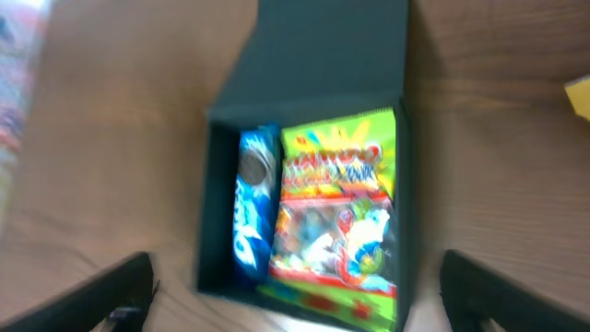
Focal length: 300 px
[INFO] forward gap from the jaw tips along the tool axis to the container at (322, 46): 26.1 centimetres
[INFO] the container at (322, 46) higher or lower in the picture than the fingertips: higher
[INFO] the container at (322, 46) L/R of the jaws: right
